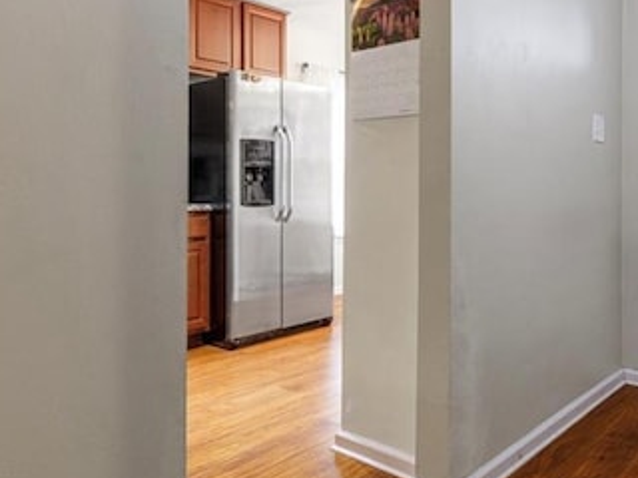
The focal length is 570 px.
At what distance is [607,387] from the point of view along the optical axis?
2.80 meters

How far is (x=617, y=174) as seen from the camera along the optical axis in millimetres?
2898

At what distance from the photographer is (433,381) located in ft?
6.04

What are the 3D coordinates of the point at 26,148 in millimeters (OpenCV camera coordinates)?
(-455, -146, 934)

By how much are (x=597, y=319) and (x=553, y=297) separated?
0.55 metres

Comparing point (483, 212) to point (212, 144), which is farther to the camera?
point (212, 144)

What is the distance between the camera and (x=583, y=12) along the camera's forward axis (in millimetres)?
2498

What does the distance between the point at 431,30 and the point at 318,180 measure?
2.61m

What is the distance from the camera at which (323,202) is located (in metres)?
4.40

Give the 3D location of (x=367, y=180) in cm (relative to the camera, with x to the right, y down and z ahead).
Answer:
(20, -23, 218)

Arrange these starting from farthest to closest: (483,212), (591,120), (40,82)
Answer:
(591,120), (483,212), (40,82)

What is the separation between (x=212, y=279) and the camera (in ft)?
13.3

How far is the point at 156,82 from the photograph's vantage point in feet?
3.51

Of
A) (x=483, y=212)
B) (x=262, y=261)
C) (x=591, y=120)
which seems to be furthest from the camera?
(x=262, y=261)

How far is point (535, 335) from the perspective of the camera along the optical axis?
224cm

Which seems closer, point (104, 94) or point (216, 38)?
point (104, 94)

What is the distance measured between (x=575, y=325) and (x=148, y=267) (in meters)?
2.09

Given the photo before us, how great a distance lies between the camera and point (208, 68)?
4.27 m

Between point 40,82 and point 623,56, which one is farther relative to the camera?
point 623,56

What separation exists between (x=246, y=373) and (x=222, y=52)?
2428 millimetres

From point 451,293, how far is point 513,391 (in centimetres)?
59

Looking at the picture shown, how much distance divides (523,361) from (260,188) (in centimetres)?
237

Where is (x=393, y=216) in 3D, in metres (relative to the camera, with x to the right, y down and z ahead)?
(0.28, -0.09, 2.11)
